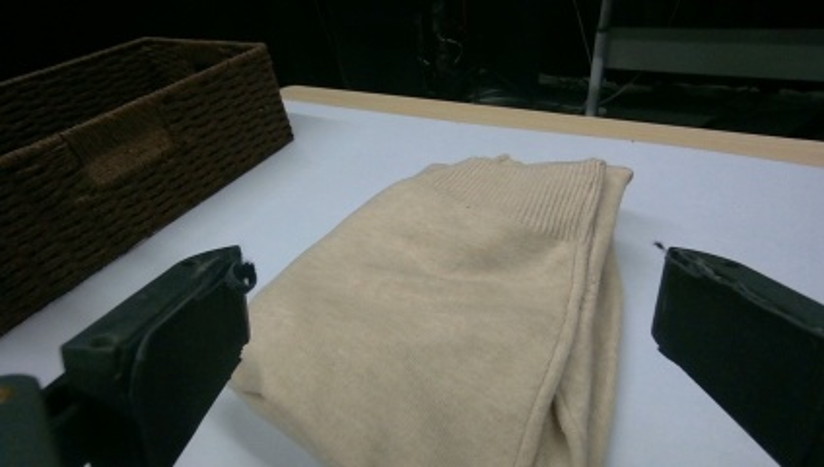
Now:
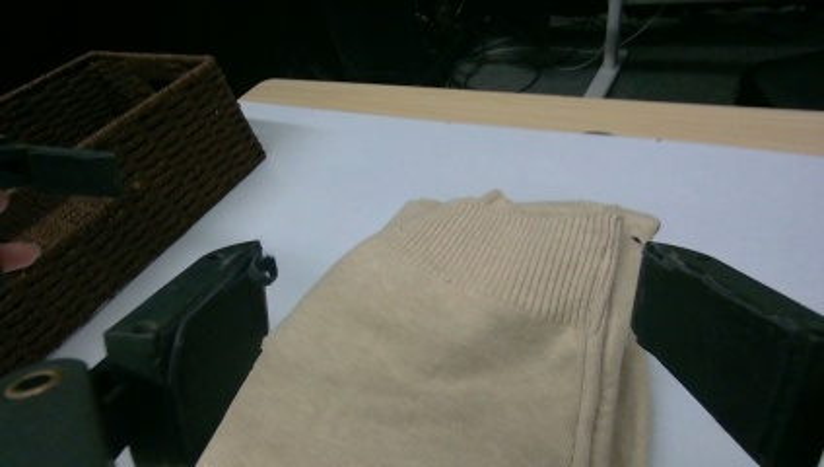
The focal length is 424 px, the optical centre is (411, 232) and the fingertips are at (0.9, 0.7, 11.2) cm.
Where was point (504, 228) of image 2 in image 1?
[512, 175]
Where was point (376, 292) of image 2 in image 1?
[408, 212]
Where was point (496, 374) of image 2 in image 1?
[504, 273]
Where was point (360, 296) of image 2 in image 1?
[395, 215]
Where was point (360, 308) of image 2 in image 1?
[395, 223]
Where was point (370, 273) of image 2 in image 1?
[403, 200]
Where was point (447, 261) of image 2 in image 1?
[467, 194]
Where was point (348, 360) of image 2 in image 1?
[385, 258]
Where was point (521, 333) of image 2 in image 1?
[525, 244]
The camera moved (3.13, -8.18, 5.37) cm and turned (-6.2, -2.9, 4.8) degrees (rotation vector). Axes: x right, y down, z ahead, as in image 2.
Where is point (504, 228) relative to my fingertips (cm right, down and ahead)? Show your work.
In image 1: (512, 175)
Lens distortion: small
Without the rotation = (512, 175) rotated by (6.2, 2.9, -4.8) degrees = (530, 117)
Parallax in y = 117 − 228 = -111 px
Pixels from centre = 117 − 232 = -115 px
Depth = (focal length × move down − pixels from centre × move ahead) / parallax = (424 × (-8.18) − (-115) × 5.37) / (-111) = (-3468.32 − (-617.55)) / (-111) = -2850.77 / (-111) = 25.7 cm
Right of the camera = (x − centre x) × depth / focal length = (504 − 411) × 25.7 / 424 = 5.6 cm
Down from the camera = (y − centre y) × depth / focal length = (228 − 232) × 25.7 / 424 = -0.2 cm
From the fingertips = (right, down, depth) − fingertips = (5.6, -0.2, 25.7) − (0.9, 0.7, 11.2) = (4.7, -0.9, 14.5) cm
Would the fingertips close on that exact spot? no
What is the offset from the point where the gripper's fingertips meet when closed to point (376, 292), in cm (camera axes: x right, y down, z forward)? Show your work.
In image 1: (408, 212)
Lens distortion: small
Without the rotation = (408, 212) rotated by (6.2, 2.9, -4.8) degrees = (426, 165)
Parallax in y = 165 − 292 = -127 px
Pixels from centre = 165 − 232 = -67 px
Depth = (focal length × move down − pixels from centre × move ahead) / parallax = (424 × (-8.18) − (-67) × 5.37) / (-127) = (-3468.32 − (-359.79)) / (-127) = -3108.53 / (-127) = 24.5 cm
Right of the camera = (x − centre x) × depth / focal length = (376 − 411) × 24.5 / 424 = -2.0 cm
Down from the camera = (y − centre y) × depth / focal length = (292 − 232) × 24.5 / 424 = 3.5 cm
From the fingertips = (right, down, depth) − fingertips = (-2.0, 3.5, 24.5) − (0.9, 0.7, 11.2) = (-2.9, 2.8, 13.3) cm
Would the fingertips close on that exact spot? no
